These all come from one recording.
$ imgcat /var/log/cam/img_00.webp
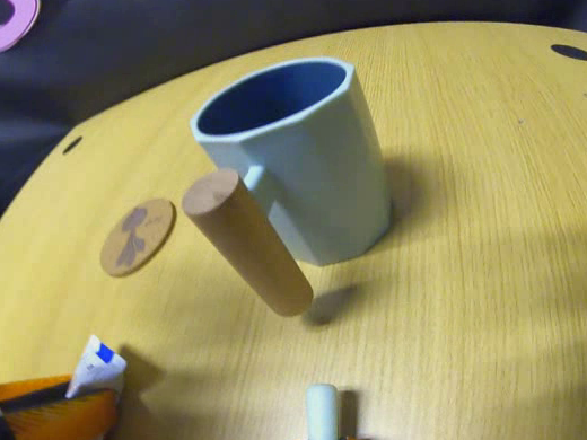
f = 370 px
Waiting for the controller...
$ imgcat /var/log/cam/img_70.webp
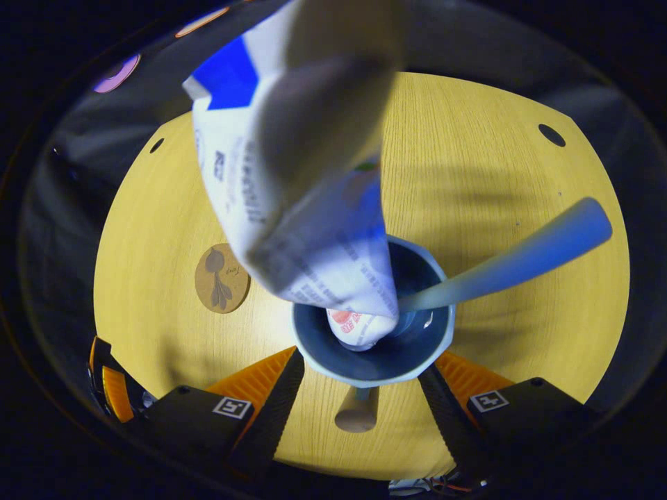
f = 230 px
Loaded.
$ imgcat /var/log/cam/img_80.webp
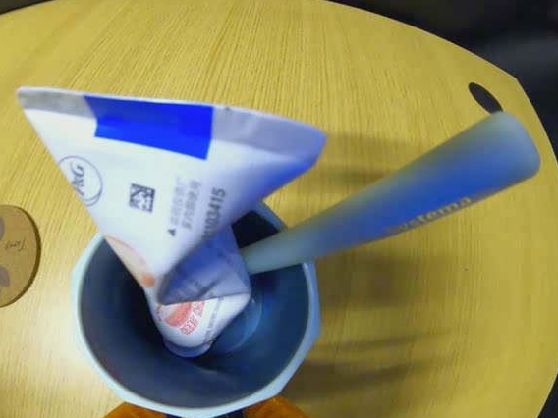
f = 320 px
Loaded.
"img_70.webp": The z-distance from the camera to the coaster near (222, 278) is 21.7 centimetres.
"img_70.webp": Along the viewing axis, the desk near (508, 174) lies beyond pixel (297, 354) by 5.0 centimetres.
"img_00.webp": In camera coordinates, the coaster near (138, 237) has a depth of 27.7 centimetres.
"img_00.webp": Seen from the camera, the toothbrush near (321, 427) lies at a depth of 11.7 centimetres.
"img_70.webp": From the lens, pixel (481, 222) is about 17.4 centimetres away.
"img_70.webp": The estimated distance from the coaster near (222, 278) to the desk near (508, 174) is 34.0 centimetres.
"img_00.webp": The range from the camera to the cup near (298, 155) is 13.5 centimetres.
